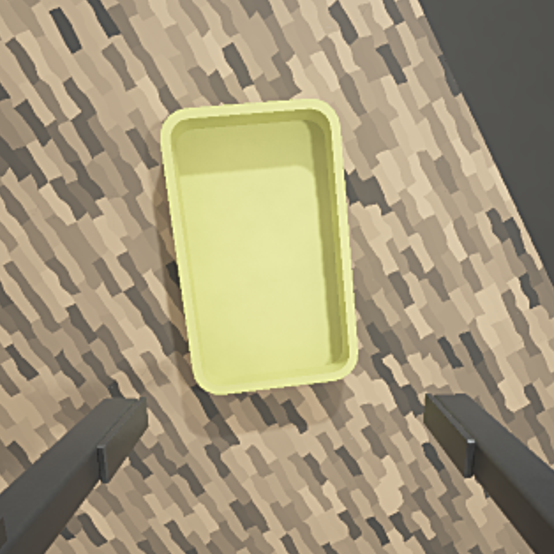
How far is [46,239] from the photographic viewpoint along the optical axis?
1.245ft

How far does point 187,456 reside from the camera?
1.281 feet

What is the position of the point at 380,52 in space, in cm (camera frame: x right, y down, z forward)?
(8.6, -18.2, 39.3)

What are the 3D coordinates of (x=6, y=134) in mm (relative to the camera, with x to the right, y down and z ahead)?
(-214, -109, 376)

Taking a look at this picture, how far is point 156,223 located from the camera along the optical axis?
38.5cm

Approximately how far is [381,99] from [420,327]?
19.8cm

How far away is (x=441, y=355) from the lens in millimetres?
403

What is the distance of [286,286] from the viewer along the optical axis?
0.390m

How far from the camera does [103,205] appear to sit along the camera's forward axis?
0.382m

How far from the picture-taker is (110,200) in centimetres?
38.2

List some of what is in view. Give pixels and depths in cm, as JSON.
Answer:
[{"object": "tray", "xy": [262, 242], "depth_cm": 38.8}]

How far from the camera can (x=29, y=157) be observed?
1.238 feet

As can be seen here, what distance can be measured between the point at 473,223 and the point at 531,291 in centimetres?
8.6
